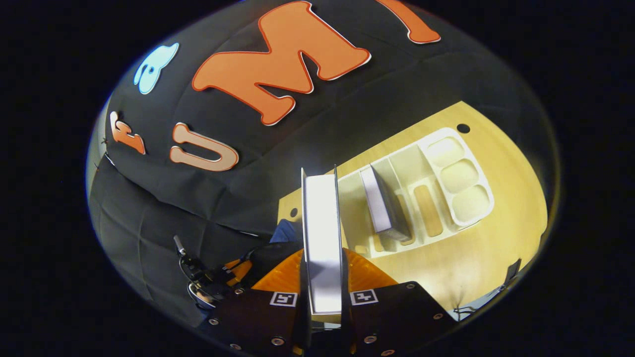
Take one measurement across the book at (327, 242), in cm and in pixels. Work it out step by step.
Physical span ≈ 3.3 cm
Endpoints: (303, 243), (341, 242)
Span in pixels = √((341 − 303)² + (243 − 242)²) = 38 px
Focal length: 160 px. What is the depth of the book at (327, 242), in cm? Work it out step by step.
Distance from the camera = focal length × physical span ÷ span in pixels = 160 × 3.3 ÷ 38 = 13.9 cm
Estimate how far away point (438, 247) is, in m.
0.324
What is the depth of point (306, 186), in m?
0.156
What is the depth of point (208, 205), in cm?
72.5
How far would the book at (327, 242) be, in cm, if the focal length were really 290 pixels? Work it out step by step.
Distance from the camera = focal length × physical span ÷ span in pixels = 290 × 3.3 ÷ 38 = 25.2 cm
